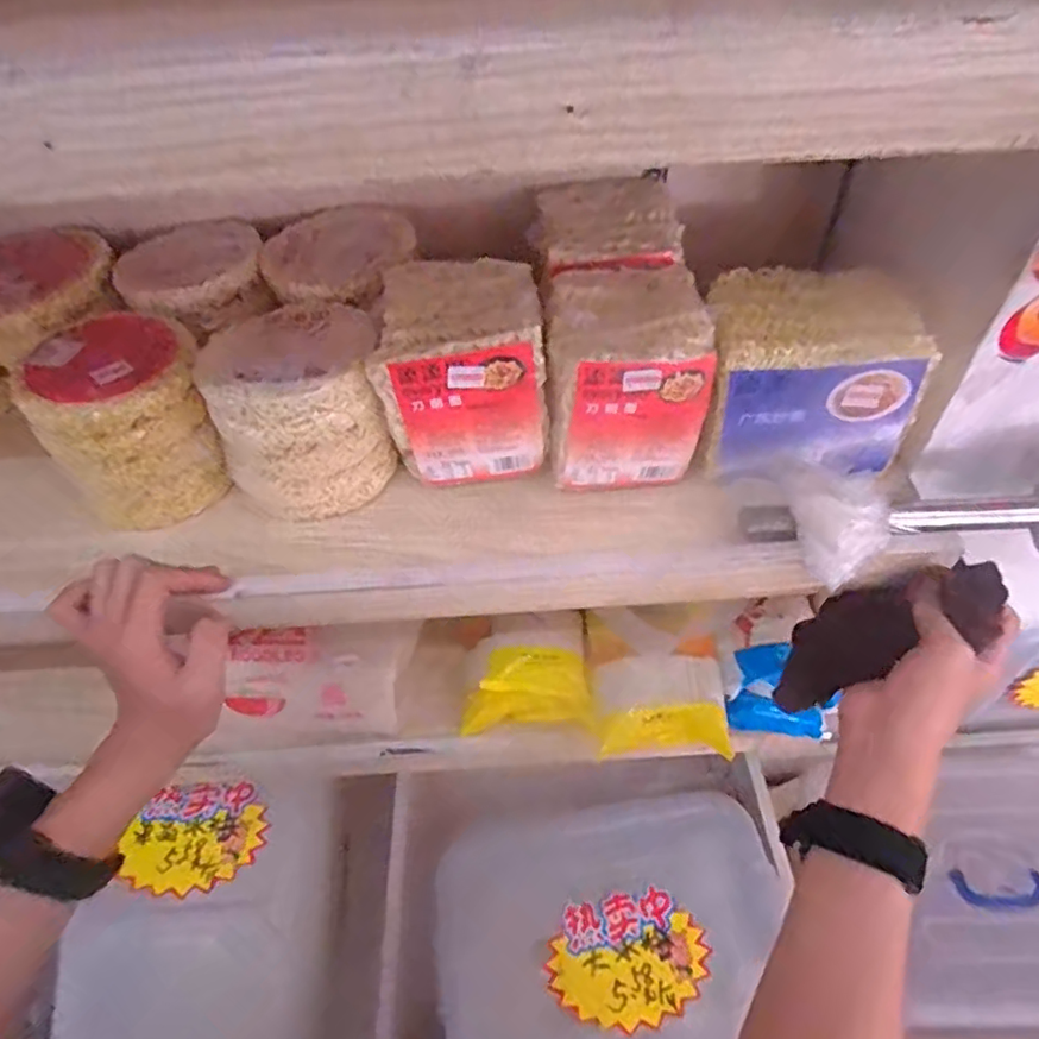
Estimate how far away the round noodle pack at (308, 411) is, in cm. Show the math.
Opposite edges: (299, 304), (298, 520)
Physical span ≈ 15.1 cm
Apparent span = √((299 - 298)² + (520 - 304)²) = 216 px
Focal length ≈ 660 px
Depth = focal length × physical span / apparent span = 660 × 15.1 / 216 = 46.1 cm
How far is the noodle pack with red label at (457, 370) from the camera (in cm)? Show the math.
Opposite edges: (457, 261), (457, 485)
Physical span ≈ 15.8 cm
Apparent span = 485 - 261 = 224 px
Depth = focal length × physical span / apparent span = 660 × 15.8 / 224 = 46.6 cm
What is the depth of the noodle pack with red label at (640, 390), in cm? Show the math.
Opposite edges: (633, 268), (633, 487)
Physical span ≈ 15.3 cm
Apparent span = 487 - 268 = 219 px
Depth = focal length × physical span / apparent span = 660 × 15.3 / 219 = 46.1 cm
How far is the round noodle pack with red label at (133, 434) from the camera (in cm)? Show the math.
Opposite edges: (98, 314), (155, 530)
Physical span ≈ 15.5 cm
Apparent span = √((155 - 98)² + (530 - 314)²) = 223 px
Depth = focal length × physical span / apparent span = 660 × 15.5 / 223 = 45.9 cm
